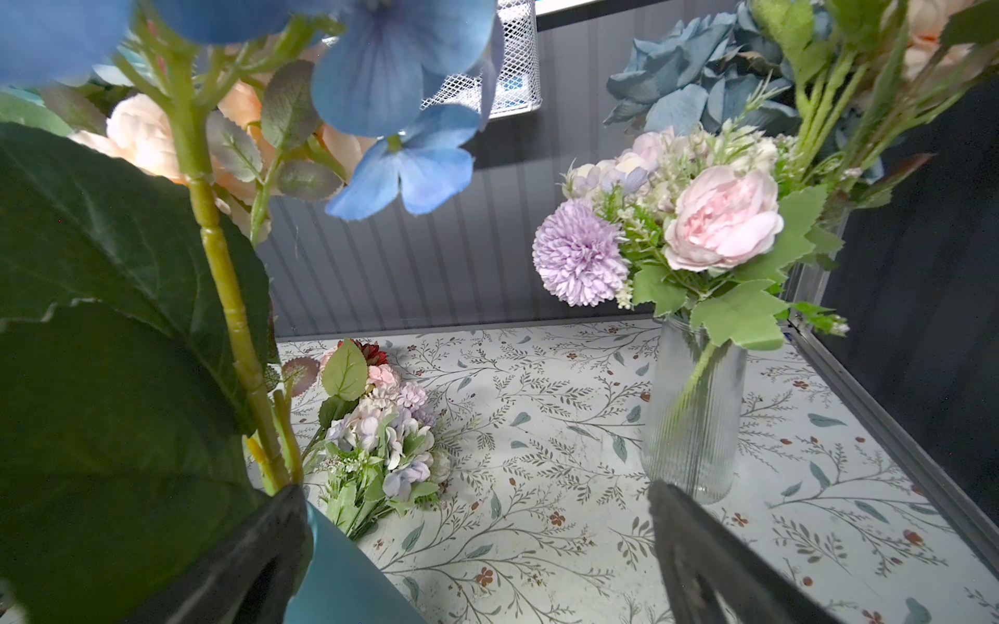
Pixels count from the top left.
Turn this picture through a full turn: is the vase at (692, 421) then on the right or left of it?
Right

A gripper heading camera-left to come level with the vase halts here. Which error is this, overshot or stopped short?
Overshot

